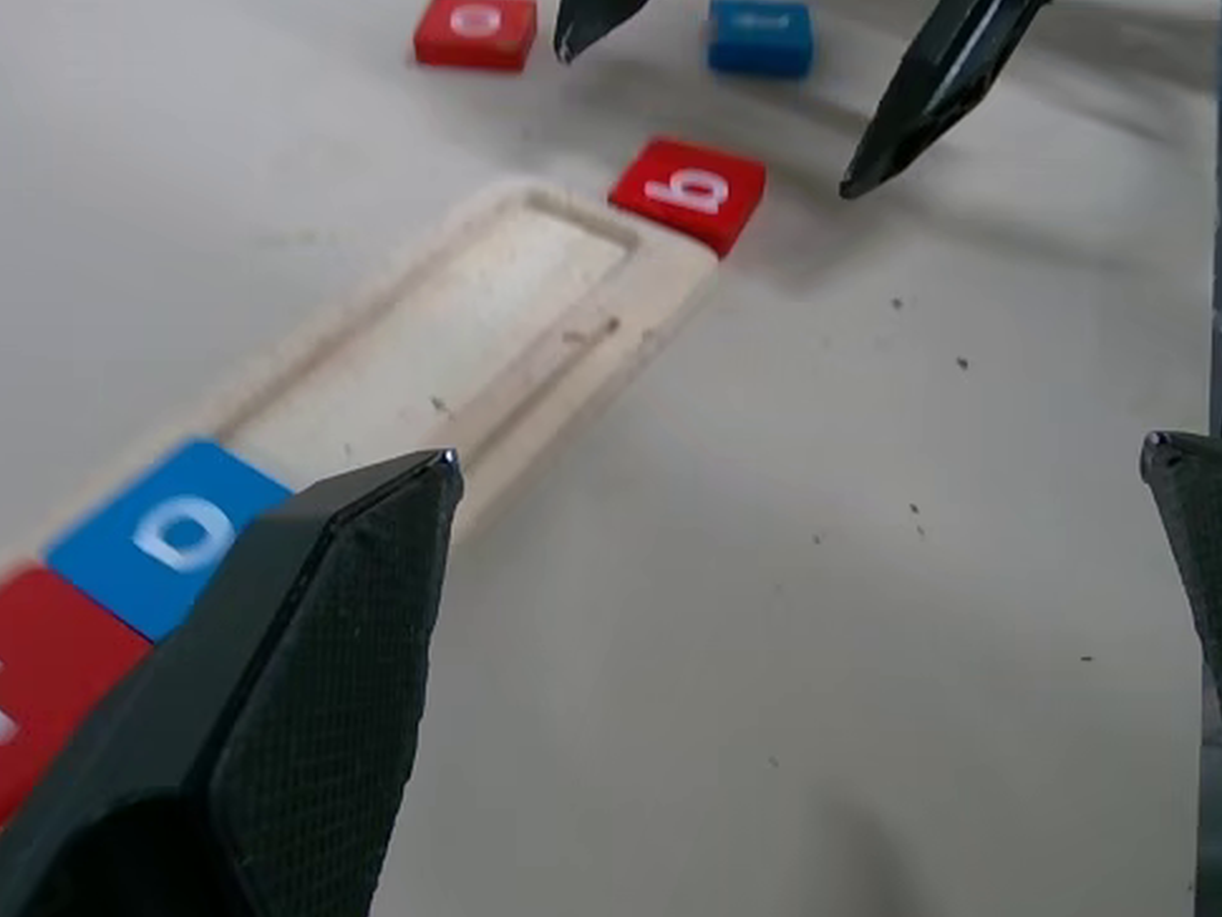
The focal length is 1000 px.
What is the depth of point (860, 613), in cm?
17.0
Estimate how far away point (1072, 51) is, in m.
0.32
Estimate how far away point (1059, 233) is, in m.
0.25
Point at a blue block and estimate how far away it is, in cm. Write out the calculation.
Location: (759, 31)
Opposite edges: (706, 33), (811, 42)
Size in pixels = √((811 − 706)² + (42 − 33)²) = 105 px
Real size ≈ 3.1 cm
Depth = focal length × real size / size in pixels = 1000 × 3.1 / 105 = 29.5 cm
